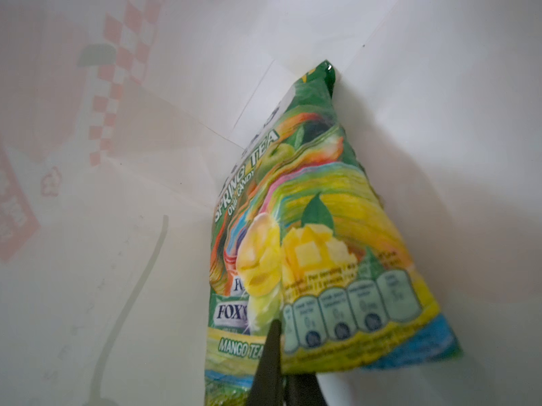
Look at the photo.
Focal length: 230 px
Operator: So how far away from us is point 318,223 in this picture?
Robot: about 8.6 centimeters
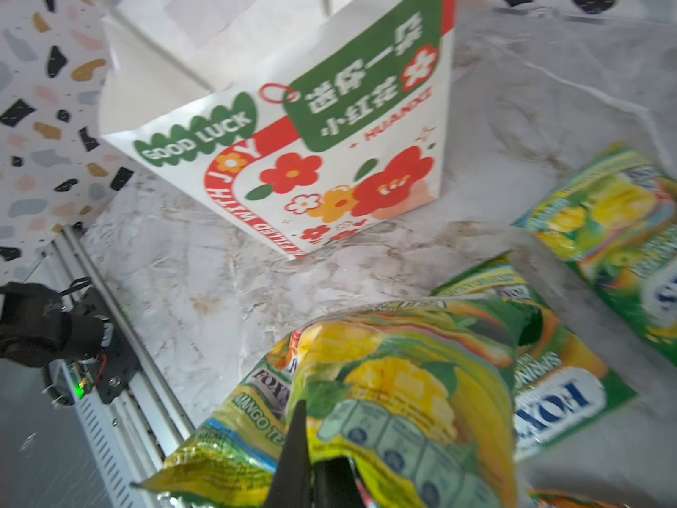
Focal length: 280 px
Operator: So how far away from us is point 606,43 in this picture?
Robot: about 38.8 centimeters
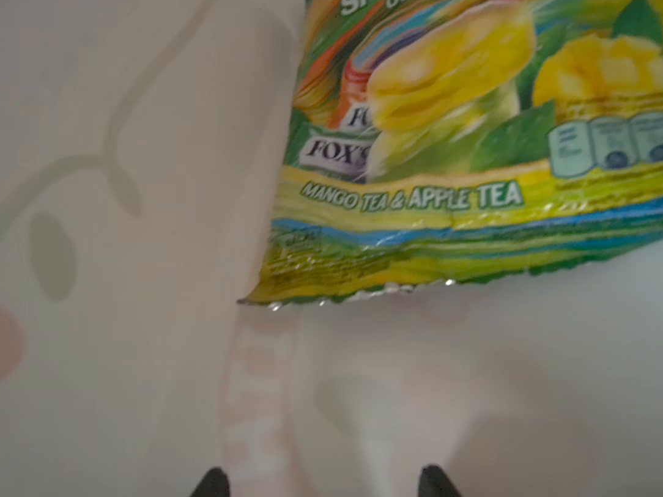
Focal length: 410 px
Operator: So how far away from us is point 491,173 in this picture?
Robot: about 10.7 centimeters
